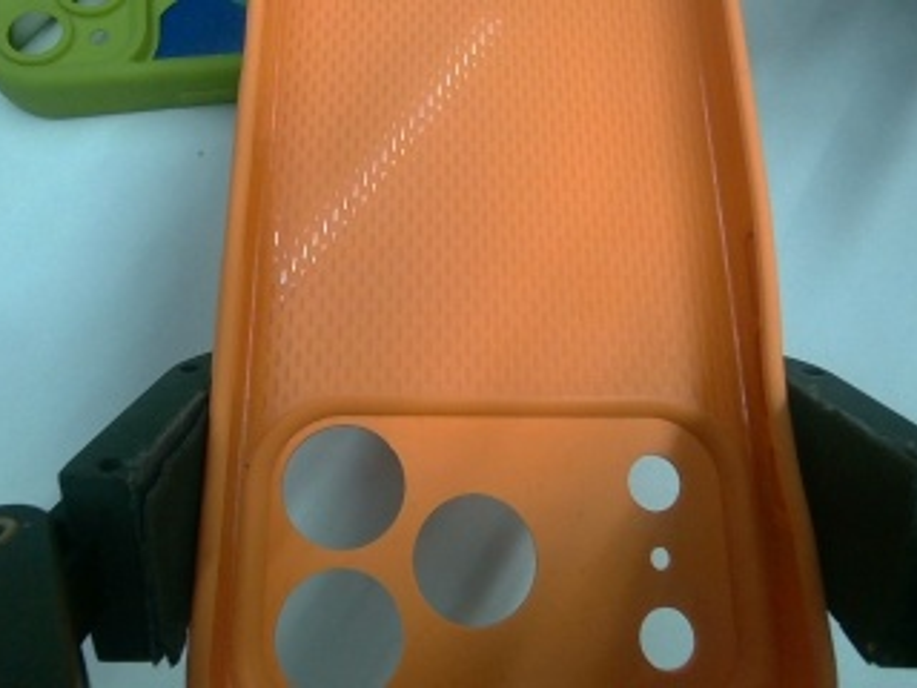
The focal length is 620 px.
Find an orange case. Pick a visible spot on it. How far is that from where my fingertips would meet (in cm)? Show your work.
Where the fingertips would meet: pixel (488, 385), depth ~ 11.4 cm
Orange case: pixel (500, 293), depth ~ 8.3 cm
Ahead = object depth - fingertip depth = 8.3 - 11.4 = -3.1 cm
Right of the fingertips ~ -0.1 cm
Down from the fingertips ~ -1.4 cm
Total distance = sqrt(ahead**2 + right**2 + down**2) = sqrt((-3.1)**2 + (-0.1)**2 + (-1.4)**2) = 3.4 cm
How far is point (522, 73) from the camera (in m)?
0.09
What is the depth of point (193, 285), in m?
0.15
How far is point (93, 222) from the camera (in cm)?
15.0
